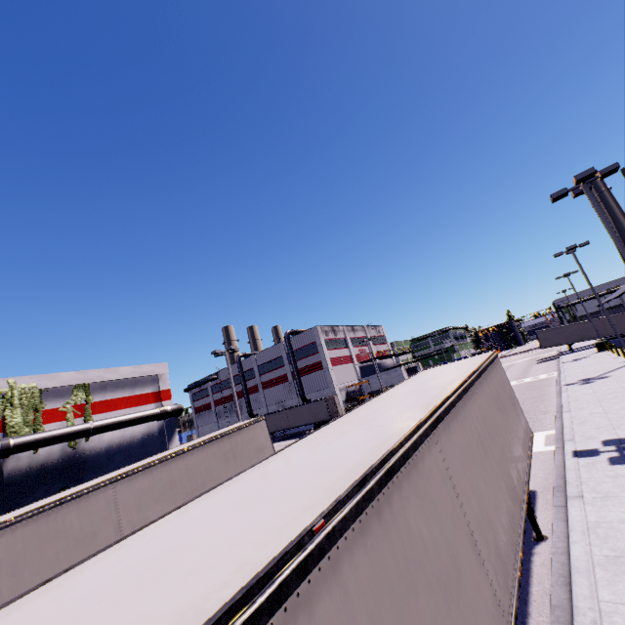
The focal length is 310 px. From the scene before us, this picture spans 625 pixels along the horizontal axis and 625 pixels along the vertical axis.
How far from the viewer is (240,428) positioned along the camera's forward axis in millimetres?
15953

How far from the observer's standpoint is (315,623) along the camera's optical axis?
2.03 m

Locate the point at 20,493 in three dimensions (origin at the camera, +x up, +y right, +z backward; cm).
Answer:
(-1121, -1804, -1934)

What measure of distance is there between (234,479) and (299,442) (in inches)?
59.8

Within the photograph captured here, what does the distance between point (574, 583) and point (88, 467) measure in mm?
27260

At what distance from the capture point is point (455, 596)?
334cm

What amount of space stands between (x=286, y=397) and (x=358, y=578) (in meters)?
54.3

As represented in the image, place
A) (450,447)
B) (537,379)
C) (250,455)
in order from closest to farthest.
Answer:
(450,447)
(250,455)
(537,379)

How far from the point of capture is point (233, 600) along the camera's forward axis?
172 cm

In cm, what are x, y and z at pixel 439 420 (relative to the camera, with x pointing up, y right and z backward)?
(-165, 195, -477)

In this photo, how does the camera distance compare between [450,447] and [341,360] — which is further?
[341,360]

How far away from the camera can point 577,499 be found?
7.84m

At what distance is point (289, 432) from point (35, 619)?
167 ft

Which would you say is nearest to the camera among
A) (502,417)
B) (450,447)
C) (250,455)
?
(450,447)

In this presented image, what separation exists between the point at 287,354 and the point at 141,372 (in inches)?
1183

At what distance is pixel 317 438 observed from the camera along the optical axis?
5.62 meters

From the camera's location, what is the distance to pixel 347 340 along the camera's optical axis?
5675 centimetres

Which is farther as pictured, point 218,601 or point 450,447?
point 450,447

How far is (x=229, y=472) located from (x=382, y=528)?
13779 millimetres

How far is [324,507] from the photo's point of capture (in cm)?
260

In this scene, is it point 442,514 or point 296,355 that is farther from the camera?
point 296,355

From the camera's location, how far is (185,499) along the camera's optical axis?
12797 mm

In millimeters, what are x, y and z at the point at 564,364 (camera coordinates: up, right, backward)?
(-5663, 27365, -33875)
